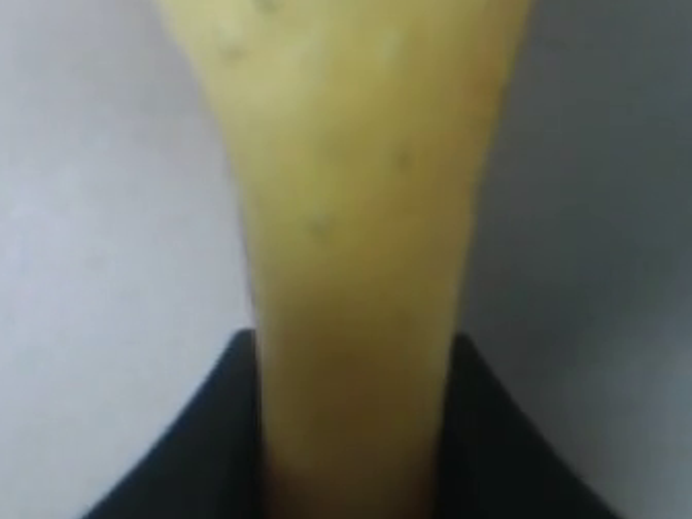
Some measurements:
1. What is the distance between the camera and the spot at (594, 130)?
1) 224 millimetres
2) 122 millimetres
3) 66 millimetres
2
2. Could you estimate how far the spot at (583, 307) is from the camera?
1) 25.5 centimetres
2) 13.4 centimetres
2
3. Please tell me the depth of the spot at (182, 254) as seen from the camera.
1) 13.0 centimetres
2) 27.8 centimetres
1
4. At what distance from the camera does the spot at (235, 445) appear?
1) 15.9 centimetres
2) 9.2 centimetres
2
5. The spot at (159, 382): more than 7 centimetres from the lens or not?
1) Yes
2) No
1
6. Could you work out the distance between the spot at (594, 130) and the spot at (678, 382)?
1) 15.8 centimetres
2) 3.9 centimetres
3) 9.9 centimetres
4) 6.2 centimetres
2
